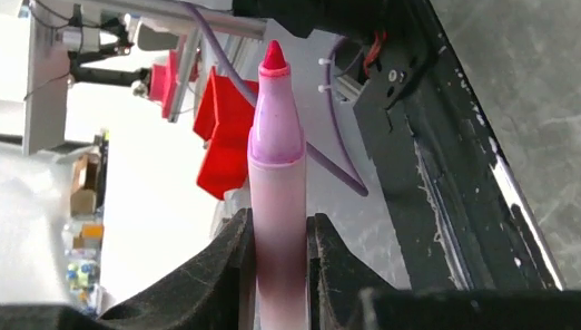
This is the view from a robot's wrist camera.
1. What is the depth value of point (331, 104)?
Estimated at 51.3 cm.
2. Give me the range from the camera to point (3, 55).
Close to 295.8 cm.
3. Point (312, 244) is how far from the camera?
Maybe 11.1 cm.
